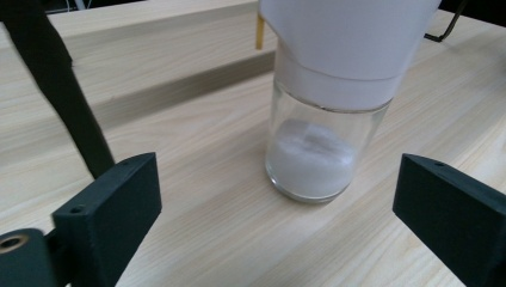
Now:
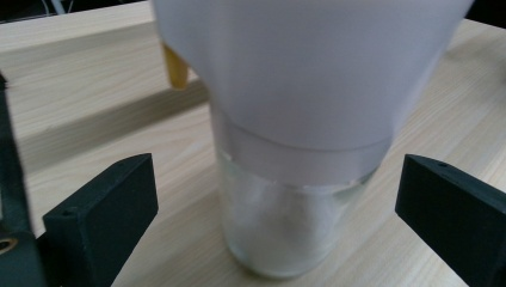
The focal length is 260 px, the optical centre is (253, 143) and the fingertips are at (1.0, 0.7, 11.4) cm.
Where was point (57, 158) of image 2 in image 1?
[125, 119]
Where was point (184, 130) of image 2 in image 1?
[225, 102]
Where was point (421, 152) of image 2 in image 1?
[422, 126]
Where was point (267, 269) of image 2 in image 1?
[303, 194]
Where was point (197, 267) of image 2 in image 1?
[245, 198]
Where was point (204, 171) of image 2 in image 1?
[244, 133]
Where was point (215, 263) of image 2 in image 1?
[260, 194]
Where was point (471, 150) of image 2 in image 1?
[467, 125]
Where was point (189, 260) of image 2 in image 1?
[238, 193]
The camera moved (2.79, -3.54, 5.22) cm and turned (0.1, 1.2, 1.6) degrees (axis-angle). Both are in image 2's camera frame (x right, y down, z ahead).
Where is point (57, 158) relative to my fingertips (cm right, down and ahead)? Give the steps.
Match in image 1: (125, 119)
Lens distortion: small
With the camera's turn undone = (125, 119) rotated by (-0.1, -1.2, -1.6) degrees = (118, 123)
Disparity in x = 118 - 57 = 61 px
Pixels from centre = 118 - 253 = -135 px
Depth = (focal length * move right - pixels from centre * move ahead) / disparity = (260 * 2.79 - (-135) * 5.22) / 61 = (725.4 - (-704.7)) / 61 = 1430.1 / 61 = 23.4 cm
Right of the camera ~ -17.8 cm
Down from the camera ~ 1.3 cm
From the fingertips = (right, down, depth) - fingertips = (-17.8, 1.3, 23.4) - (1.0, 0.7, 11.4) = (-18.8, 0.6, 12.0) cm
Between the fingers? no
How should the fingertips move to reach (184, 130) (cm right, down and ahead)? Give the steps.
Match in image 1: (225, 102)
Lens distortion: small
With the camera's turn undone = (225, 102) rotated by (-0.1, -1.2, -1.6) degrees = (218, 103)
Disparity in x = 218 - 184 = 34 px
Pixels from centre = 218 - 253 = -35 px
Depth = (focal length * move right - pixels from centre * move ahead) / disparity = (260 * 2.79 - (-35) * 5.22) / 34 = (725.4 - (-182.7)) / 34 = 908.1 / 34 = 26.7 cm
Right of the camera = (x - centre x) * depth / focal length = (184 - 253) * 26.7 / 260 = -7.1 cm
Down from the camera = (y - centre y) * depth / focal length = (130 - 143) * 26.7 / 260 = -1.3 cm
From the fingertips = (right, down, depth) - fingertips = (-7.1, -1.3, 26.7) - (1.0, 0.7, 11.4) = (-8.1, -2.0, 15.3) cm
Between the fingers? no
